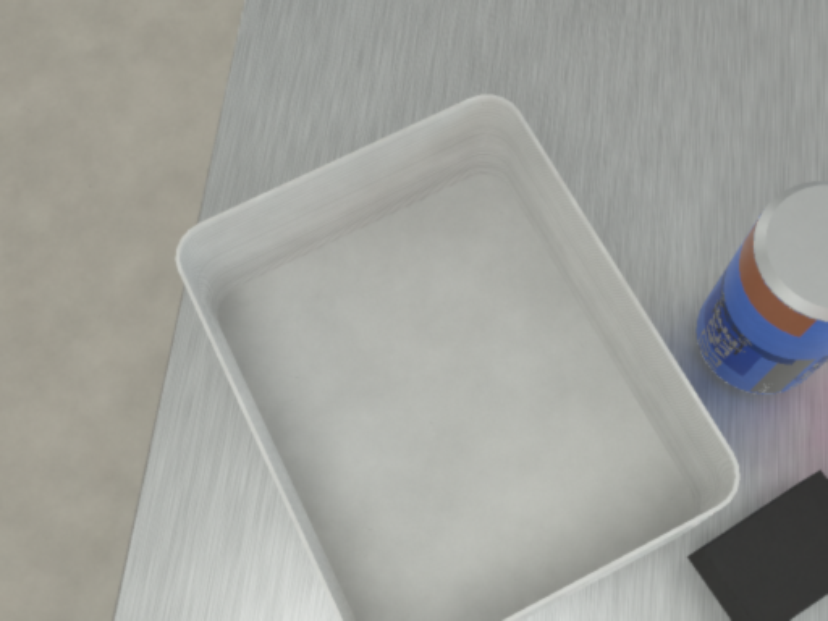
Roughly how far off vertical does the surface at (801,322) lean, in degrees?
1
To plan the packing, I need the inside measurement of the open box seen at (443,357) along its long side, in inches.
8.9
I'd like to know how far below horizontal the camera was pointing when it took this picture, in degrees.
70
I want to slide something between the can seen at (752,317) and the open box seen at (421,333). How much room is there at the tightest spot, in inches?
1.6
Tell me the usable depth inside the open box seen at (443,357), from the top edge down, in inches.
3.2
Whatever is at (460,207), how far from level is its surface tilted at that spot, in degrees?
0
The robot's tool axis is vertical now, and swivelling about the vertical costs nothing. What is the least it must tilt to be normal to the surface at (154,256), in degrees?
0
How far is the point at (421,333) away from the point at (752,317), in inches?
6.9
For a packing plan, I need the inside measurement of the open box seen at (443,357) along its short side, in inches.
7.1
